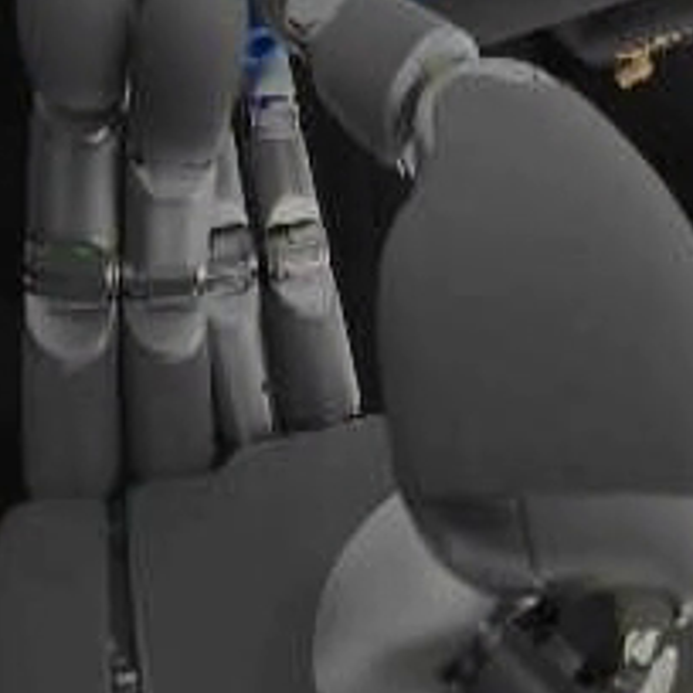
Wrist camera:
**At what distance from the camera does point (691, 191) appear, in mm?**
That's 2049 mm.

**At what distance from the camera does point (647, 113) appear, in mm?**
That's 2033 mm.

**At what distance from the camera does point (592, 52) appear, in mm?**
That's 1082 mm.

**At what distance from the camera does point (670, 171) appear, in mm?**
That's 2074 mm.

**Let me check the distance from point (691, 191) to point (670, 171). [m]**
0.153 m or so.

